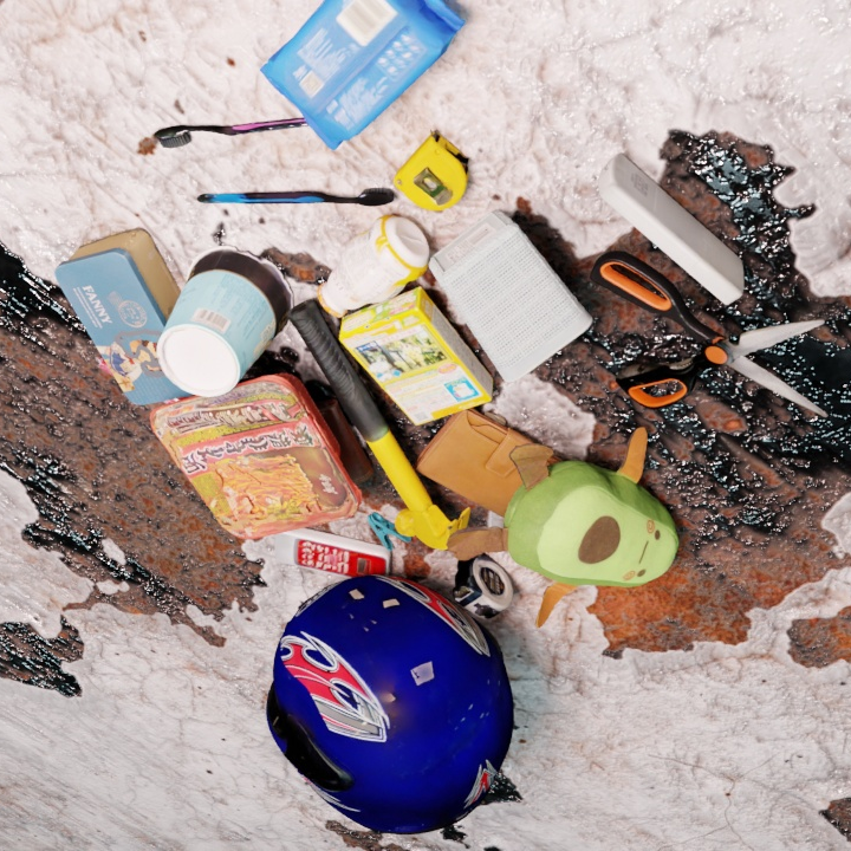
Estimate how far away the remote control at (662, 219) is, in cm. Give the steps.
Opposite edges: (604, 168), (743, 292)
True size across the line of sight: about 15.0 cm
Size in pixels = sqrt((743 - 604)^2 + (292 - 168)^2) = 186 px
Focal length: about 1080 px
Distance = focal length * true size / size in pixels = 1080 * 15.0 / 186 = 87.1 cm
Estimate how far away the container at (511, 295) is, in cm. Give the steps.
Opposite edges: (461, 234), (552, 355)
True size across the line of sight: about 12.9 cm
Size in pixels = sqrt((552 - 461)^2 + (355 - 234)^2) = 151 px
Distance = focal length * true size / size in pixels = 1080 * 12.9 / 151 = 92.3 cm
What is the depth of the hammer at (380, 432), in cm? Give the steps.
Opposite edges: (290, 314), (451, 536)
True size across the line of sight: about 27.3 cm
Size in pixels = sqrt((451 - 290)^2 + (536 - 314)^2) = 274 px
Distance = focal length * true size / size in pixels = 1080 * 27.3 / 274 = 107.6 cm
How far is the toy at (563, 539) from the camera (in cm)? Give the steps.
Opposite edges: (449, 548), (643, 468)
True size across the line of sight: about 20.3 cm
Size in pixels = sqrt((643 - 449)^2 + (548 - 468)^2) = 210 px
Distance = focal length * true size / size in pixels = 1080 * 20.3 / 210 = 104.4 cm
